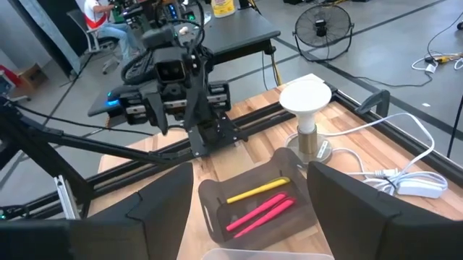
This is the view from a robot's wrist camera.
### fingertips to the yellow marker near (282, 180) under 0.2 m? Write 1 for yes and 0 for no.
0

